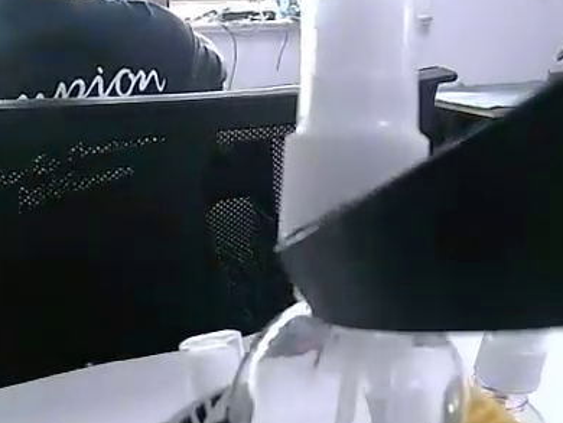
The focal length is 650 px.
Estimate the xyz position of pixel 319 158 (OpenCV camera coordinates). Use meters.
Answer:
(0.006, -0.008, 0.098)

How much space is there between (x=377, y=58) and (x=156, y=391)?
0.387 meters

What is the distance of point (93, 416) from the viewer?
426 mm

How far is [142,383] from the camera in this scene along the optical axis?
1.500 feet

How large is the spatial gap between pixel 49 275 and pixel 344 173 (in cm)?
55.8

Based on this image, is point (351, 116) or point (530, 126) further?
point (351, 116)

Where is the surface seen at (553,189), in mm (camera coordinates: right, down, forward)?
(24, -2, 57)

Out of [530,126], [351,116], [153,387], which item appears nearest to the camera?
[530,126]

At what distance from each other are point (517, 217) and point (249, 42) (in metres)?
2.279

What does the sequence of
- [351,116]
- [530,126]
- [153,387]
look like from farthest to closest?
[153,387]
[351,116]
[530,126]

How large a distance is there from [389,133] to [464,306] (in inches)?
1.39

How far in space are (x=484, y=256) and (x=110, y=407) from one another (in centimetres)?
41.1

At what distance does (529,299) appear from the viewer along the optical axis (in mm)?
63

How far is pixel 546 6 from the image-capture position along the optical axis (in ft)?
7.743

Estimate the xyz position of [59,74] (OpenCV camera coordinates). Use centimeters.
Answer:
(-21.4, -13.2, 66.2)

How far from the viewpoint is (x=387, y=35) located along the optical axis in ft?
0.321

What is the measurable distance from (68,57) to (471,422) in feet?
2.087

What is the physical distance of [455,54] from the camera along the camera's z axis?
2.327 meters

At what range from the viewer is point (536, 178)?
5.8 cm

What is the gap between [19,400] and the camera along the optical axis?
45.5 centimetres

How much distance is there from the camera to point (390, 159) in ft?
0.316

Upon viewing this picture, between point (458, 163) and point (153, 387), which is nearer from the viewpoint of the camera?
point (458, 163)

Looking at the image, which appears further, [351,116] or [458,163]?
[351,116]
